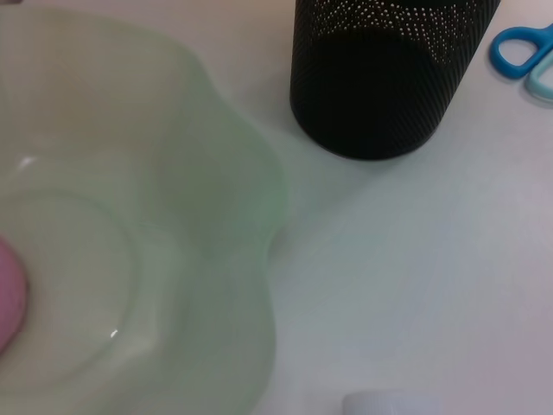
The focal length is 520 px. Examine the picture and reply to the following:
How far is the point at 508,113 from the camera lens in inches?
10.84

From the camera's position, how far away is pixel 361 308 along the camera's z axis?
22.9 centimetres

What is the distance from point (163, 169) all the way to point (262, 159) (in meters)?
0.061

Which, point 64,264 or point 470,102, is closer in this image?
point 64,264

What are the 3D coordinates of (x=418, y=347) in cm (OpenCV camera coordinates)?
(6.2, 5.8, 22.2)

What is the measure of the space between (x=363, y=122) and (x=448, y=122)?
0.061 meters

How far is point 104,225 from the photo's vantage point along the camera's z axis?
0.244m

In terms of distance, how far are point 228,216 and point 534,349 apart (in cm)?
13.9

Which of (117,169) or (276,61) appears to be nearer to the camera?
(117,169)

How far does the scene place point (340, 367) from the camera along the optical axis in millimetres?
218

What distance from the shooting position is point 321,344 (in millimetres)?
222

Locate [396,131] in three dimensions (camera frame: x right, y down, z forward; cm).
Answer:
(5.8, -3.6, 24.4)

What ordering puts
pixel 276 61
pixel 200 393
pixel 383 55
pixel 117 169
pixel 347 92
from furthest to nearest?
pixel 276 61 > pixel 117 169 > pixel 347 92 > pixel 383 55 > pixel 200 393

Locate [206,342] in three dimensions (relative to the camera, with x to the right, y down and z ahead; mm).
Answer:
(-24, 49, 196)

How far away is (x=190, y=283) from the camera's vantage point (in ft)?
0.743

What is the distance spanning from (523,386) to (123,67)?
0.214 meters

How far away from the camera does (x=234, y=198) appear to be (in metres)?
0.208

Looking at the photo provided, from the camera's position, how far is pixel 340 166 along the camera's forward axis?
0.261m

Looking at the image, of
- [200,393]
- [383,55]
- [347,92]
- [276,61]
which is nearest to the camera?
[200,393]

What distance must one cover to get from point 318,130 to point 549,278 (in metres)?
0.124

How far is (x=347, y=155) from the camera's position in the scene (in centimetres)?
26.1

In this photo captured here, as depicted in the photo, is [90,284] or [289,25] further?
[289,25]

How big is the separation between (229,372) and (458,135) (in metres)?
0.171
